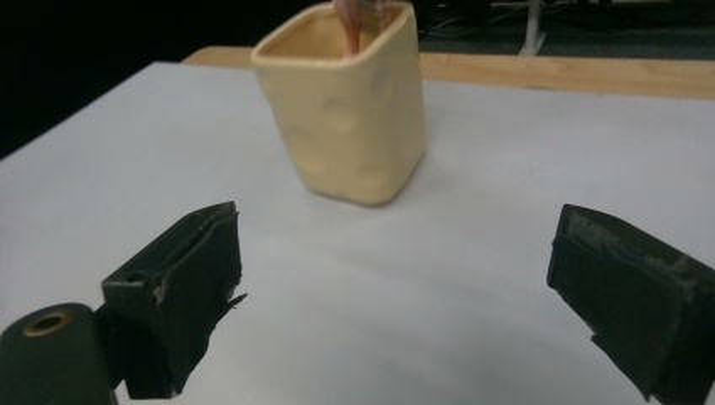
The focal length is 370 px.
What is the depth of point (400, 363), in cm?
18.4
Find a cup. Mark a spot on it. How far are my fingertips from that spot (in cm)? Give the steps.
Where the fingertips would meet: at (385, 223), depth ≈ 11.2 cm
Cup: at (351, 108), depth ≈ 19.8 cm
Ahead = object depth - fingertip depth = 19.8 - 11.2 = 8.6 cm
Right of the fingertips ≈ -1.2 cm
Down from the fingertips ≈ -5.7 cm
Straight-line distance = √(ahead² + right² + down²) = √(8.6² + (-1.2)² + (-5.7)²) = 10.4 cm
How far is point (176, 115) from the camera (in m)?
0.429
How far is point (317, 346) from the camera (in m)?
0.199
